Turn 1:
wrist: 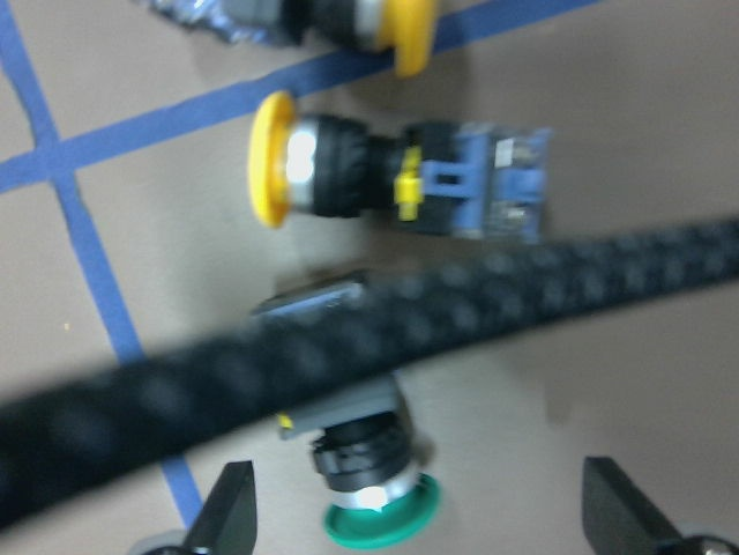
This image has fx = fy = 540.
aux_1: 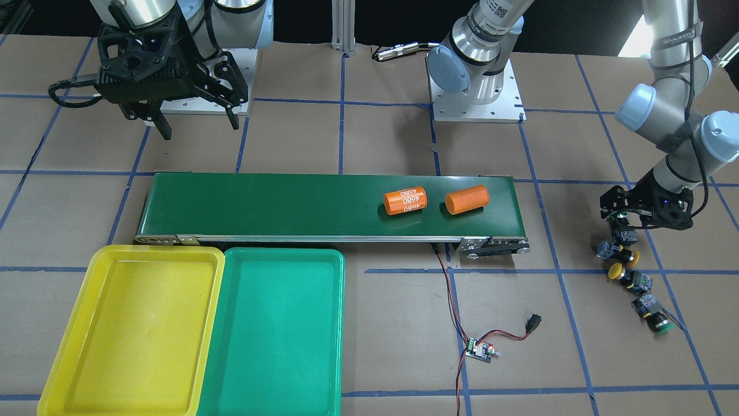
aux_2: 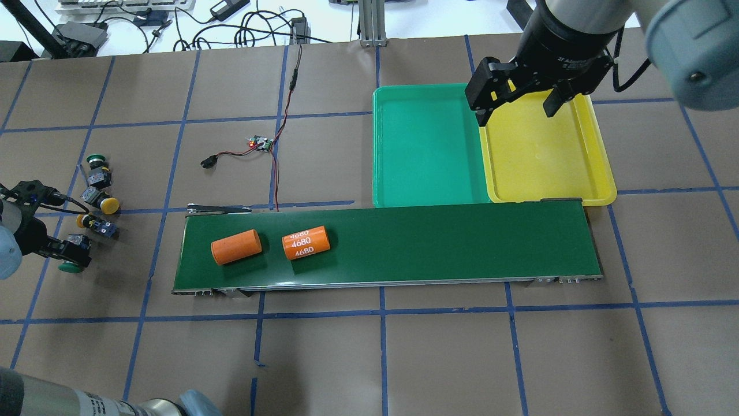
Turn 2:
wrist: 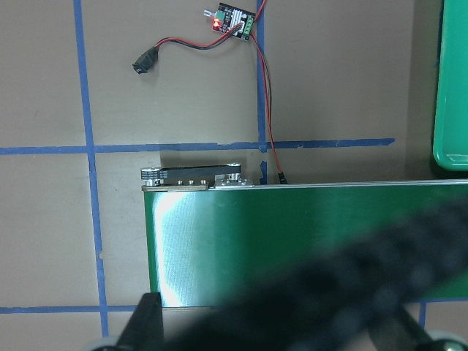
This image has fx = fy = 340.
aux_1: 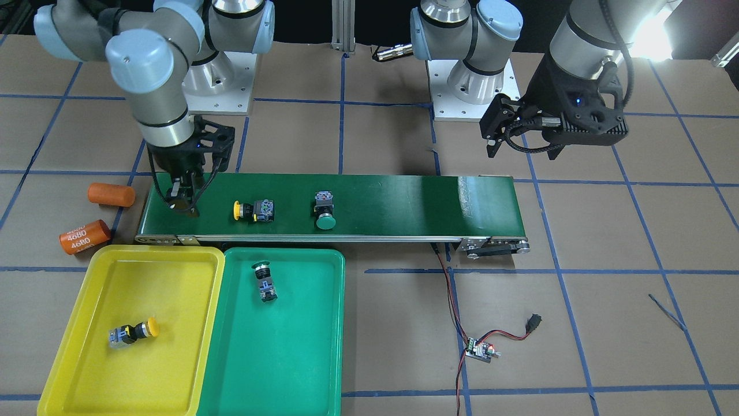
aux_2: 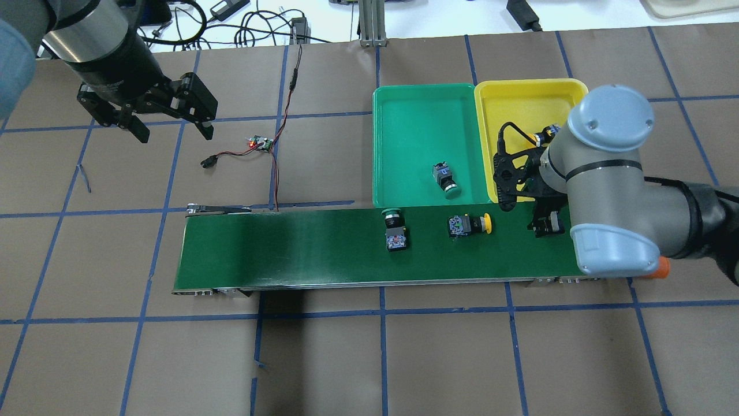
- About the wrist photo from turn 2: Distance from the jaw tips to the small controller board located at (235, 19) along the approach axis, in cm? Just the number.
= 31
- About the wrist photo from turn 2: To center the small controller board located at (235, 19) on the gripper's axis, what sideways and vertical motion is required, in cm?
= 2 left and 23 up
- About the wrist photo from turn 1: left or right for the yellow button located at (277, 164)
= left
